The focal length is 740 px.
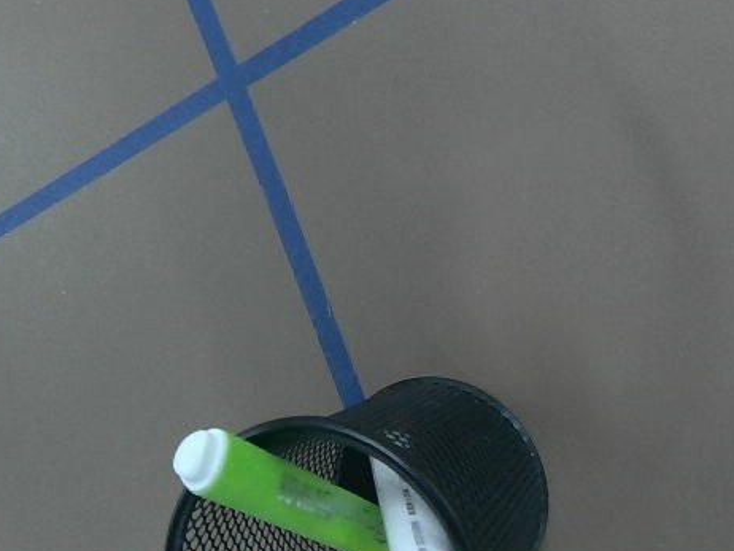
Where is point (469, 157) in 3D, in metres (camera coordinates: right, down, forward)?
(0.037, -0.043, 0.266)

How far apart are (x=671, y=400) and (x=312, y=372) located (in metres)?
0.134

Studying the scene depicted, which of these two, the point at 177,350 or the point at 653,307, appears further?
the point at 177,350

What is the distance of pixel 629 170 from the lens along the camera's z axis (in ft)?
0.799

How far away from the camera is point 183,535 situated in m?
0.202

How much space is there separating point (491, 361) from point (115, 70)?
0.683 feet

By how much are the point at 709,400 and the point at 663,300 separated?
0.036 m

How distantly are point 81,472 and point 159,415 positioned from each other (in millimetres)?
53

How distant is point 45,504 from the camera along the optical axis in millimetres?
354

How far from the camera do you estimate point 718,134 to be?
0.761ft

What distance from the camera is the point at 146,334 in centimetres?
32.8

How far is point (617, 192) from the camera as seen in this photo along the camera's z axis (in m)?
0.245

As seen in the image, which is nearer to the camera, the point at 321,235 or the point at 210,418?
the point at 321,235

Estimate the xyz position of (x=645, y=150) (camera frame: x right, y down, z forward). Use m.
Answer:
(0.093, -0.042, 0.241)

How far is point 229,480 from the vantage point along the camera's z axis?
170 millimetres

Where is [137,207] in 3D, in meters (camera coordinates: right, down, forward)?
(-0.100, -0.030, 0.328)

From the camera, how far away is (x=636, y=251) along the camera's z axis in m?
0.243

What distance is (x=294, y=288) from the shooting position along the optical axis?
0.975ft

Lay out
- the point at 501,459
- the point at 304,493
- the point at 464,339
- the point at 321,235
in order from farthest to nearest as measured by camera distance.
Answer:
the point at 321,235, the point at 464,339, the point at 501,459, the point at 304,493

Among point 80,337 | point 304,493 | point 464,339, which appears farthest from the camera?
point 80,337

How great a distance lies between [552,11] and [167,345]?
205 millimetres

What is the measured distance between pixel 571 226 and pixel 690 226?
3.9cm

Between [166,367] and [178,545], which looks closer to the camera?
[178,545]
